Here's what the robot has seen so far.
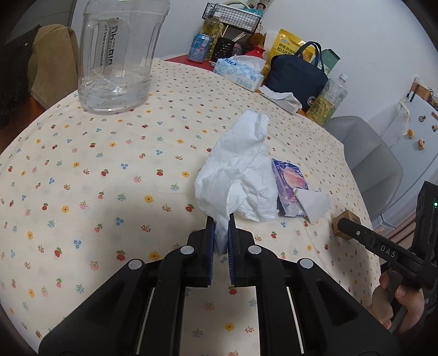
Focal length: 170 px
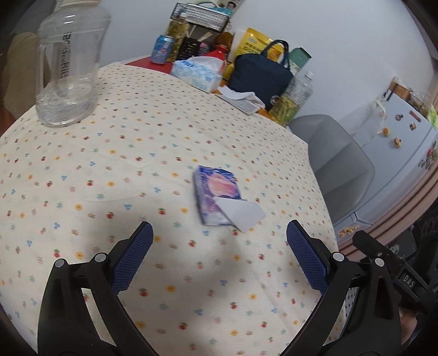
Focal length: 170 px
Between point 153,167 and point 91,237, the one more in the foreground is point 91,237.
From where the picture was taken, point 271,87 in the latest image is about 540 mm away.
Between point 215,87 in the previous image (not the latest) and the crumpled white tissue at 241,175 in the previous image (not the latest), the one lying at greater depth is point 215,87 in the previous image (not the latest).
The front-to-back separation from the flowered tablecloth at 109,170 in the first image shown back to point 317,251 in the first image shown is 24 mm.
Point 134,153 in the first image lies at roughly 161 mm from the camera.
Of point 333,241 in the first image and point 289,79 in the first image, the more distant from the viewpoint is point 289,79 in the first image.
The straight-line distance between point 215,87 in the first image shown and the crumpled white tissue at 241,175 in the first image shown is 327 mm.
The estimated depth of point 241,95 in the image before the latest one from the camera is 389 mm.
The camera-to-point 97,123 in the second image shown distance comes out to 202 mm.
